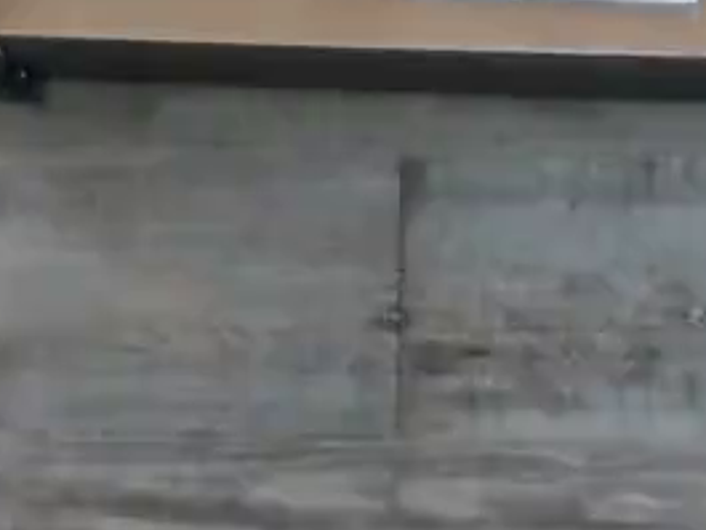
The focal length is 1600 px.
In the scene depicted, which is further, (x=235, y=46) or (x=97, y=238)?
(x=97, y=238)

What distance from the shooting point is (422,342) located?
0.74 meters

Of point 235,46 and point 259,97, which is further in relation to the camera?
point 259,97

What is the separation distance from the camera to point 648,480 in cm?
72.3

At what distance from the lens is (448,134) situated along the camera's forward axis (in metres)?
0.76

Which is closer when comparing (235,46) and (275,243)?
(235,46)

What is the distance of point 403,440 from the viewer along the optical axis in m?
0.74

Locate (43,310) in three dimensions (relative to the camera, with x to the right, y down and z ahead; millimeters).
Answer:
(-145, 22, 762)

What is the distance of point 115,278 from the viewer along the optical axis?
76.2 centimetres

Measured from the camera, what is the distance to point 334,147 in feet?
2.50

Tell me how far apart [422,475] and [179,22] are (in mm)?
227

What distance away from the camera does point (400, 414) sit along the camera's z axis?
738mm

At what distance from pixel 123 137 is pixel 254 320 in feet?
0.35

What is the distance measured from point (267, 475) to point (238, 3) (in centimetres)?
21.2

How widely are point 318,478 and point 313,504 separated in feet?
0.04

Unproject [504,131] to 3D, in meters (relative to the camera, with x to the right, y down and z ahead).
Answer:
(0.071, -0.062, 0.757)

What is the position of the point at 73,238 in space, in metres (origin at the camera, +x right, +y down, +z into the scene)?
(-0.132, -0.012, 0.767)

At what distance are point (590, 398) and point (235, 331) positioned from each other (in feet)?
0.55

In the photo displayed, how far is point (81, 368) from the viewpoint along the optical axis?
0.76 metres

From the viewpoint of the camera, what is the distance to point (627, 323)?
2.415ft

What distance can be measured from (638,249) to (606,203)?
2.6cm
